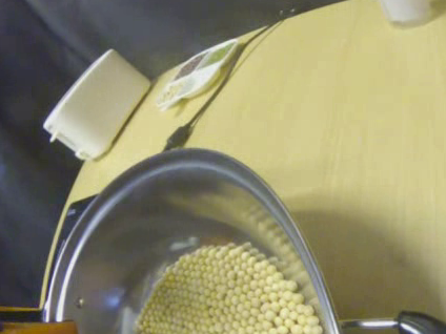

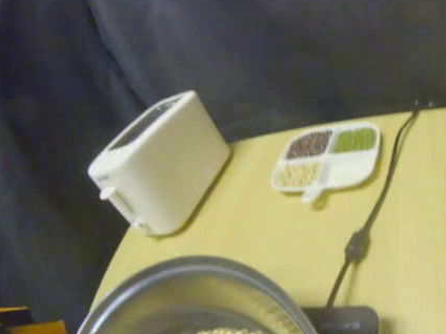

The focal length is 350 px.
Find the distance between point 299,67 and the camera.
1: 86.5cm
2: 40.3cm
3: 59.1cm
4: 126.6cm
3

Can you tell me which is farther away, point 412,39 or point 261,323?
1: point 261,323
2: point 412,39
2

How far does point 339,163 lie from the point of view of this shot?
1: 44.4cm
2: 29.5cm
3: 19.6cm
1

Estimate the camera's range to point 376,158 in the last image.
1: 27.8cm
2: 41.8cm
2

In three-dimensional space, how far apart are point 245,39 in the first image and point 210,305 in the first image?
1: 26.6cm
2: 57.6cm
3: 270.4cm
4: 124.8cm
2

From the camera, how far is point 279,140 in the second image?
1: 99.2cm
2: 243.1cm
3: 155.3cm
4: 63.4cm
4

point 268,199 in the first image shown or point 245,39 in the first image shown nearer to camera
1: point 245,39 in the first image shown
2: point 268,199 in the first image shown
2

